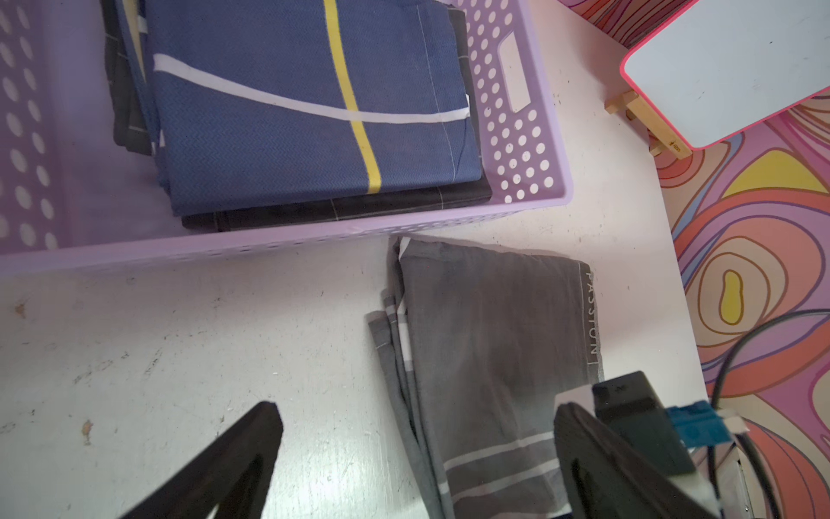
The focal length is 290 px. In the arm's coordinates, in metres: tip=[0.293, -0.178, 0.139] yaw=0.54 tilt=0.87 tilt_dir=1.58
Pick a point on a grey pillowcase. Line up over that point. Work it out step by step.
Grey pillowcase: pixel (493, 341)
Where the gripper would land: (322, 374)
Gap right in the picture ≈ 0.159 m
Gap up in the picture ≈ 0.018 m
Picture right, in the arm's axes = (cos(yaw), sin(yaw)) = (cos(0.54), sin(0.54)) = (0.858, 0.514)
Picture up, in the arm's axes = (-sin(yaw), cos(yaw)) = (-0.514, 0.858)
Move = gap right * picture right + gap up * picture up = 0.159 * (0.858, 0.514) + 0.018 * (-0.514, 0.858) = (0.127, 0.097) m
New position = tip + move = (0.293, -0.178) + (0.127, 0.097) = (0.420, -0.081) m
Distance to move = sqrt(0.127^2 + 0.097^2) = 0.160 m
Lined up to begin with (within 0.02 m)? 0.160 >= 0.02, so no
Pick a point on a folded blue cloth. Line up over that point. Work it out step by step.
Folded blue cloth: pixel (314, 112)
Where the gripper would land: (322, 374)
Gap right in the picture ≈ -0.028 m
Gap up in the picture ≈ 0.152 m
Picture right, in the arm's axes = (cos(yaw), sin(yaw)) = (cos(0.54), sin(0.54)) = (0.858, 0.514)
Picture up, in the arm's axes = (-sin(yaw), cos(yaw)) = (-0.514, 0.858)
Move = gap right * picture right + gap up * picture up = -0.028 * (0.858, 0.514) + 0.152 * (-0.514, 0.858) = (-0.102, 0.116) m
New position = tip + move = (0.293, -0.178) + (-0.102, 0.116) = (0.191, -0.062) m
Distance to move = sqrt((-0.102)^2 + 0.116^2) = 0.154 m
Lined up to begin with (within 0.02 m)? 0.154 >= 0.02, so no
